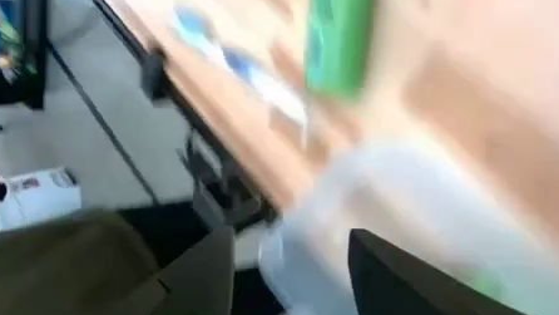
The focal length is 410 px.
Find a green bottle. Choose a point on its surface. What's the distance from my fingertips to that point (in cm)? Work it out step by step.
Where the fingertips would meet: pixel (293, 245), depth: about 10.9 cm
Green bottle: pixel (341, 9), depth: about 23.9 cm
Forward = object depth - fingertip depth = 23.9 - 10.9 = 13.0 cm
Right of the fingertips: about 4.1 cm
Down from the fingertips: about -11.6 cm
Total distance = sqrt(forward^2 + right^2 + down^2) = sqrt(13.0^2 + 4.1^2 + (-11.6)^2) = 17.9 cm
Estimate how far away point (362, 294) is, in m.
0.094
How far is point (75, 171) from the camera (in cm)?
275.4
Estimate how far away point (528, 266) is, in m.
0.226
